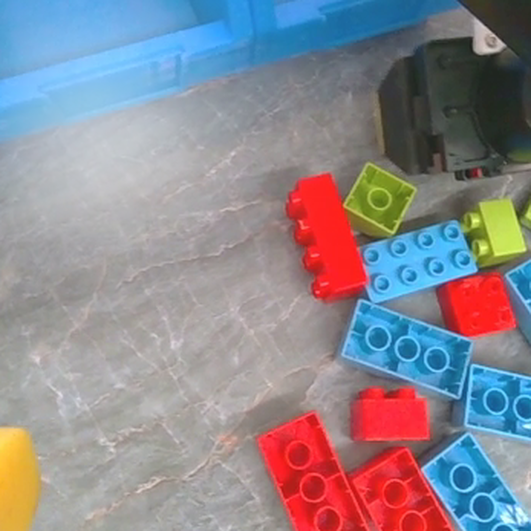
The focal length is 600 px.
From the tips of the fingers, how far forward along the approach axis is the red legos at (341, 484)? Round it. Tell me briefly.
About 14 cm.
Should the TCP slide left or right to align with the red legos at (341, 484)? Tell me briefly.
Right, I think.
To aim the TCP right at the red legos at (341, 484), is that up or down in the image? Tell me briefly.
Down.
